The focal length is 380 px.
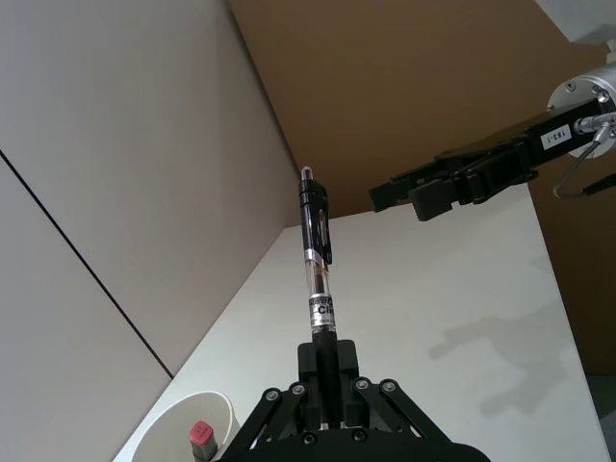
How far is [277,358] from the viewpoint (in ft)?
1.598

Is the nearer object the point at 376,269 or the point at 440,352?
the point at 440,352

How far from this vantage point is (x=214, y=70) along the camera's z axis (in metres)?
0.700

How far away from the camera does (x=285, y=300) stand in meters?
0.598

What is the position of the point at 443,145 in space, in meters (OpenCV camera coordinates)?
(0.261, -0.156, 0.740)

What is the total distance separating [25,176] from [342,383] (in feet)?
1.377

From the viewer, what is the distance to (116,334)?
0.462 metres

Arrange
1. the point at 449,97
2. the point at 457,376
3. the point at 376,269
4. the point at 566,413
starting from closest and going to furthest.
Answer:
the point at 566,413
the point at 457,376
the point at 376,269
the point at 449,97

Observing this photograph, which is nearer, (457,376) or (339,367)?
(339,367)

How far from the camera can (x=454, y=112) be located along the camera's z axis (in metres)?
0.698

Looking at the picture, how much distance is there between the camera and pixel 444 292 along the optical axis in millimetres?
506

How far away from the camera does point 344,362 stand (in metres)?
0.159

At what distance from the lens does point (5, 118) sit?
0.394 m

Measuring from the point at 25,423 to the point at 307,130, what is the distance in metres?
0.666

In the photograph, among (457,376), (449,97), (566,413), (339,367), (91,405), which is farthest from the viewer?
(449,97)

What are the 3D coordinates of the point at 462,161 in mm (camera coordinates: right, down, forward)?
(96, -40, 238)

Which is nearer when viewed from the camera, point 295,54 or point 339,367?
point 339,367

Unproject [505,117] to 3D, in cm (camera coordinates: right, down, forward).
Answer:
(35.0, -19.2, 67.3)

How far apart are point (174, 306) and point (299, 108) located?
48.0cm

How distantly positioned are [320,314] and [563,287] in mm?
853

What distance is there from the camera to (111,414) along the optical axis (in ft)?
1.445

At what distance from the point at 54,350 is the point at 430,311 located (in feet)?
1.420

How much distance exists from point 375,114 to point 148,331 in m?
0.559
